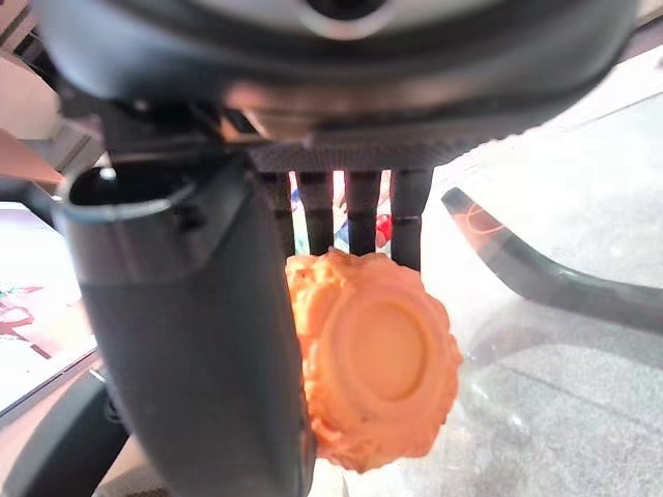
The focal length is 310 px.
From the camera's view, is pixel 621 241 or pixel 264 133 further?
pixel 621 241

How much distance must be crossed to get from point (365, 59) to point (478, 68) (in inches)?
0.99

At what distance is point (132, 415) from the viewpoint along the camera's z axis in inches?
2.59

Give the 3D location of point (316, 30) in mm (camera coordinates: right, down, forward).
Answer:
(-3, -47, 64)

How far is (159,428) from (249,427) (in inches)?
0.73

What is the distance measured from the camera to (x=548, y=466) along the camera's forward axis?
0.447 metres

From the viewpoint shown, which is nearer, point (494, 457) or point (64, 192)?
point (64, 192)

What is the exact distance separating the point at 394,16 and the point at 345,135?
2.5 cm

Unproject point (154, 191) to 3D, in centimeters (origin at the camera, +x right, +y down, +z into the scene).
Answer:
(-3.4, -1.3, 6.1)

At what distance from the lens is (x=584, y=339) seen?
0.528 meters

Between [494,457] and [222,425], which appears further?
[494,457]

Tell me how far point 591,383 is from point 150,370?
2.027ft

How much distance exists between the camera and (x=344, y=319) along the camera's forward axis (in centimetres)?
14.5

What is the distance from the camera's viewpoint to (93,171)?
62mm

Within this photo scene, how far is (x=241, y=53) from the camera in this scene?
0.437ft

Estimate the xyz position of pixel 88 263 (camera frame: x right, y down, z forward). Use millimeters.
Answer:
(-46, 1, 59)

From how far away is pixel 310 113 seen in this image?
62 millimetres

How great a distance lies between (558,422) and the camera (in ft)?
1.560

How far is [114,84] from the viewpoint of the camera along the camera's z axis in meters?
0.059

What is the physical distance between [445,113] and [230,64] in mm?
109

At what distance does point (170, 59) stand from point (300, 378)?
0.117m
